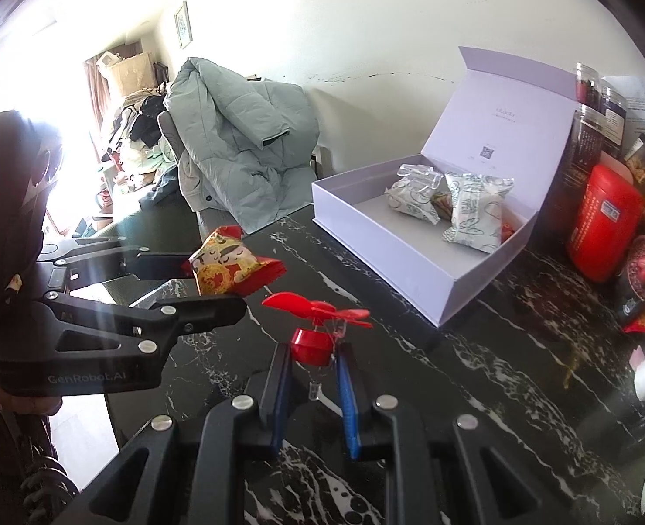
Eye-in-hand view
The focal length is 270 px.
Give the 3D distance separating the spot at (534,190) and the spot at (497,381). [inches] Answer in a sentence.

In the real scene, the spot at (534,190) and the spot at (497,381) are separated by 10.4 inches, point to point.

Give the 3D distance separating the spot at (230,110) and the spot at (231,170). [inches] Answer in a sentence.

In the real scene, the spot at (230,110) and the spot at (231,170) are separated by 8.0 inches, point to point.

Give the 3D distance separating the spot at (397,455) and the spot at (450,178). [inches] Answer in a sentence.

In the real scene, the spot at (397,455) and the spot at (450,178) are separated by 12.7 inches, point to point.

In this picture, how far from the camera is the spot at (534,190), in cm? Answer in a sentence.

The spot at (534,190) sits 27.4 centimeters from the camera.

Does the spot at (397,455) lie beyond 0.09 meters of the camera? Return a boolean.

false

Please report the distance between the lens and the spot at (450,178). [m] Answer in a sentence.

In camera coordinates, the spot at (450,178) has a depth of 0.297 meters.

